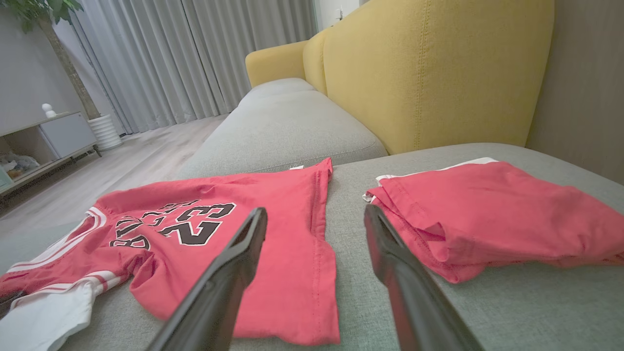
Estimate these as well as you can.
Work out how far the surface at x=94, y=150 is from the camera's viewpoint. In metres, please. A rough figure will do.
2.65 m

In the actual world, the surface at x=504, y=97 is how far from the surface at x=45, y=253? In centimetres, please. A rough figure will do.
81 cm

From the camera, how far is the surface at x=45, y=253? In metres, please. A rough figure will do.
0.29 m

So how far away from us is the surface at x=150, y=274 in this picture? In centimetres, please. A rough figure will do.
23 cm

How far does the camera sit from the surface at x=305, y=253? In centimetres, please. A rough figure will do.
21 cm

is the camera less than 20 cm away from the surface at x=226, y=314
yes

